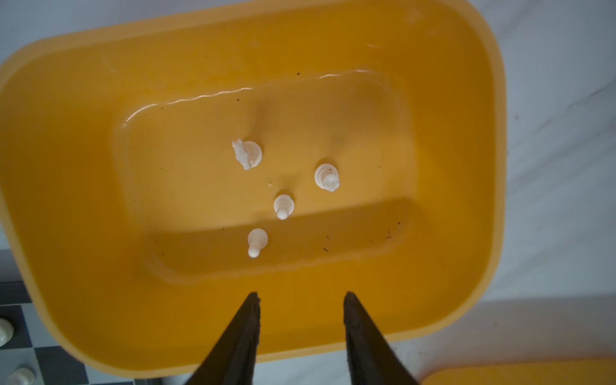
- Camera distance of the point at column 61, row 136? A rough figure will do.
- 12 centimeters
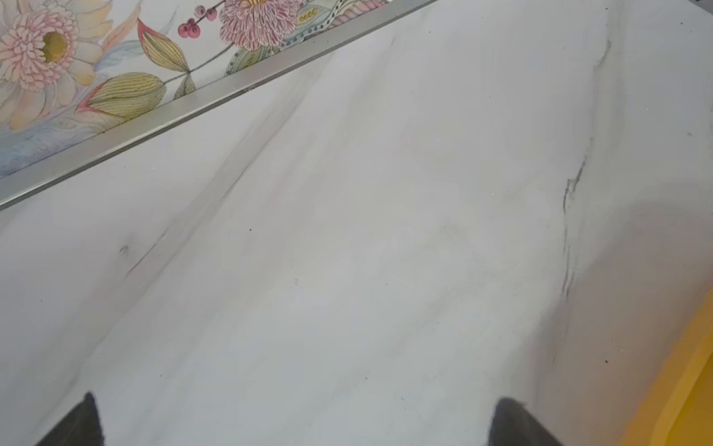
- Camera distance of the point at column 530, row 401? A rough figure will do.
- 30 centimeters
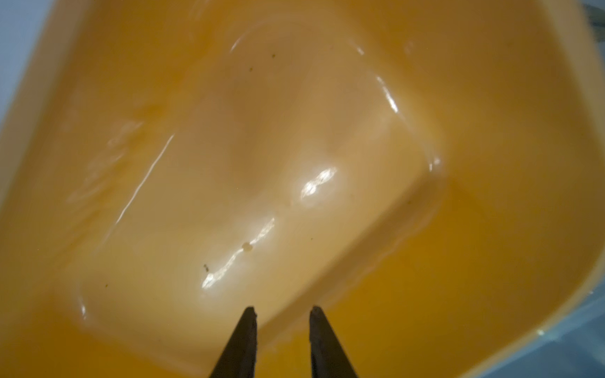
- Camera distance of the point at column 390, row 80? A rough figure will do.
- 11 centimeters
